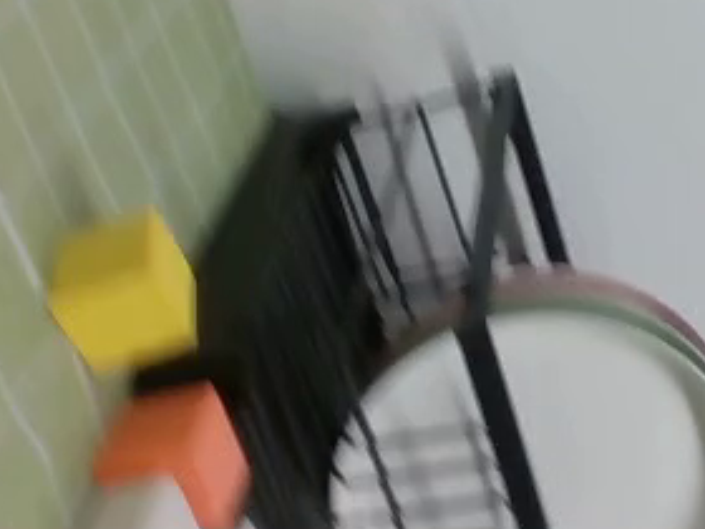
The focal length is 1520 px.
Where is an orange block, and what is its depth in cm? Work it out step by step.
Location: (174, 434)
Endpoints: (122, 419), (247, 478)
Size in the image = √((247 − 122)² + (478 − 419)²) = 138 px
Physical size ≈ 4.8 cm
Depth = focal length × physical size ÷ size in the image = 1520 × 4.8 ÷ 138 = 52.9 cm
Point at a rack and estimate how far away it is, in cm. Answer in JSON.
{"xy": [381, 215], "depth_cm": 82.8}
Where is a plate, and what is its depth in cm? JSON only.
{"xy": [623, 404], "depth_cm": 69.6}
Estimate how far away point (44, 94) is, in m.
0.529
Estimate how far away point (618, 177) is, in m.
0.838
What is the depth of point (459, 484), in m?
0.697
